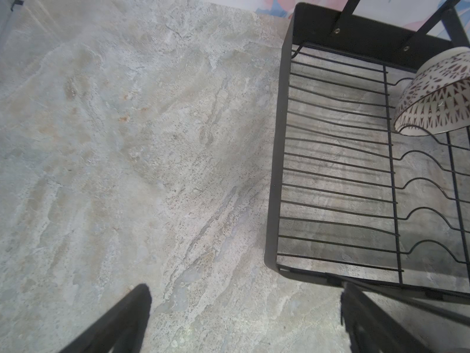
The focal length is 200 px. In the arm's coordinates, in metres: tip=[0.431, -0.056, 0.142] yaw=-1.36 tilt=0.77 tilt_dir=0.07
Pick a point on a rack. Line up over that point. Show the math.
Rack: pixel (380, 218)
Where the gripper would land: (231, 264)
Gap right in the image ≈ 0.188 m
Gap up in the image ≈ 0.047 m
Image right, in the arm's axes = (cos(yaw), sin(yaw)) = (cos(-1.36), sin(-1.36)) = (0.209, -0.978)
Image up, in the arm's axes = (-sin(yaw), cos(yaw)) = (0.978, 0.209)
Move = gap right × image right + gap up × image up = 0.188 × (0.209, -0.978) + 0.047 × (0.978, 0.209) = (0.085, -0.174) m
Target = tip + move = (0.431, -0.056) + (0.085, -0.174) = (0.516, -0.230) m
Distance to move = √(0.085² + (-0.174)²) = 0.194 m
Lined up to begin with (within 0.02 m)? 0.194 ≥ 0.02, so no
